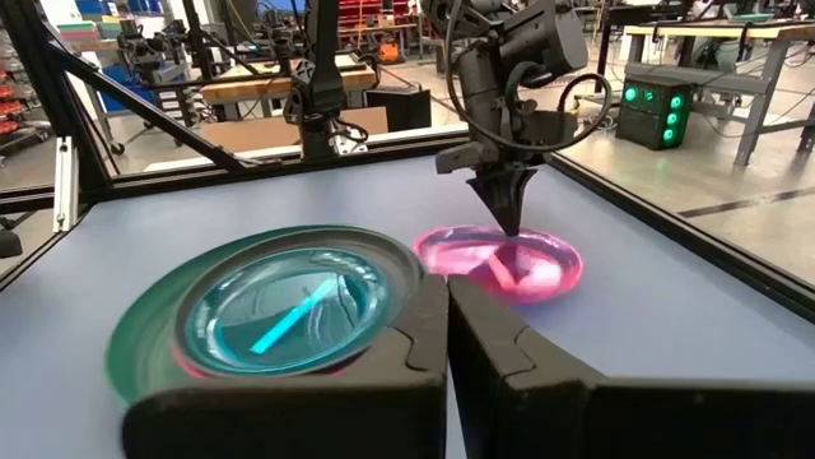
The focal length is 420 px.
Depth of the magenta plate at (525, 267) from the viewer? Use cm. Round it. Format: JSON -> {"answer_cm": 41}
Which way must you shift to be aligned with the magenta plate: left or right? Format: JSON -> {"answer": "right"}
